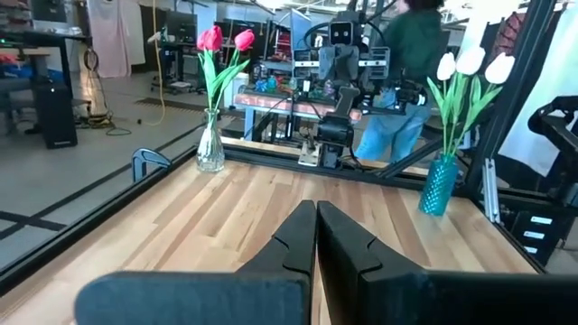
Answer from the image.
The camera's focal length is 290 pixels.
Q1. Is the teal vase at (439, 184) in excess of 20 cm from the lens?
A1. yes

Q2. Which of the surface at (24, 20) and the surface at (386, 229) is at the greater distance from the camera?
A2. the surface at (24, 20)

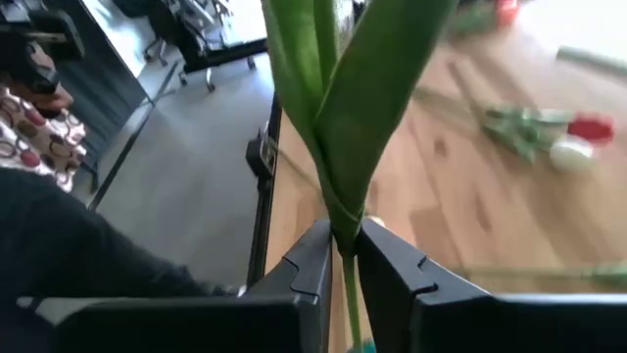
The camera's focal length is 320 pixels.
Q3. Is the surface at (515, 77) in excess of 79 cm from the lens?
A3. no

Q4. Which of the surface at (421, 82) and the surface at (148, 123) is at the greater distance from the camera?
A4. the surface at (148, 123)

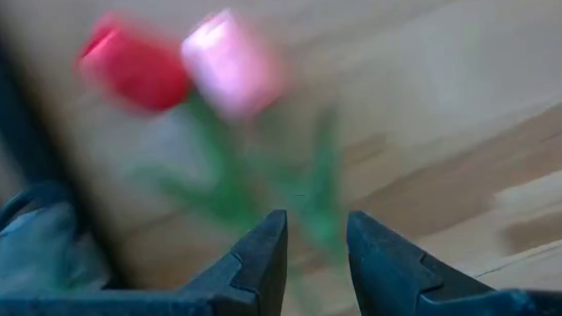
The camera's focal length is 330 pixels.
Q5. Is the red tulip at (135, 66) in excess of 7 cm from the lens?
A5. yes

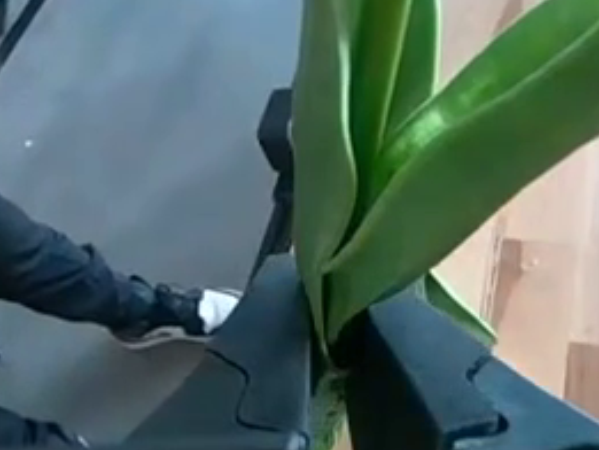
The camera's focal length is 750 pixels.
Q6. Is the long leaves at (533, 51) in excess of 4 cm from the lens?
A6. yes

